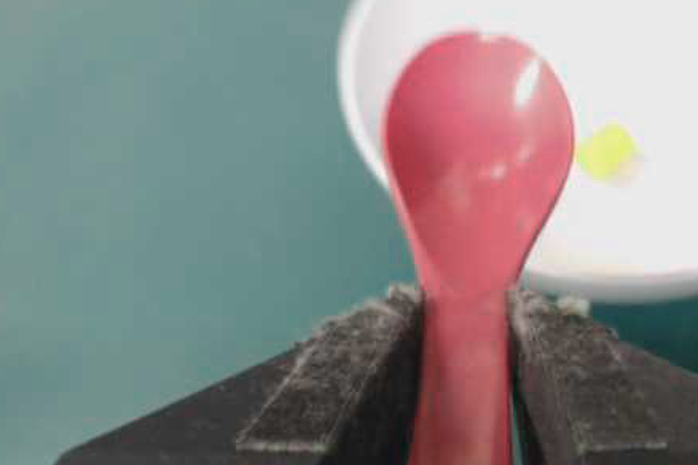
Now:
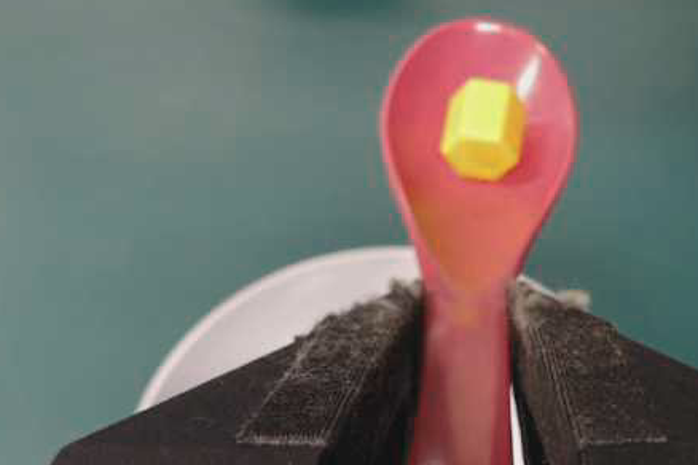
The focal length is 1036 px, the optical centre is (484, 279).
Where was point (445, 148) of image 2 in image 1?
moved
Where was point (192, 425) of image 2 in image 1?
on the gripper
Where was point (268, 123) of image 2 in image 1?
out of view
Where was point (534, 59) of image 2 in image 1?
moved
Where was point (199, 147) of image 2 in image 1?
out of view
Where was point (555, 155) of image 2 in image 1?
moved
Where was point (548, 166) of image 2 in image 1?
moved
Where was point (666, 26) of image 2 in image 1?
out of view
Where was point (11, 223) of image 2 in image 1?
out of view
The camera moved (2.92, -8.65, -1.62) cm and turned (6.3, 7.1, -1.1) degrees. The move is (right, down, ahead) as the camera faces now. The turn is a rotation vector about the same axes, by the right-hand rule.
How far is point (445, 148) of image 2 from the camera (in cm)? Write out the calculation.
In image 1: it moved, so can't triangulate
Depth by eye ≈ 18.3 cm
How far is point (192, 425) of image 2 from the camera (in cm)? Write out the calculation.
In image 1: it moves with the camera, so can't triangulate
Depth by eye ≈ 9.2 cm
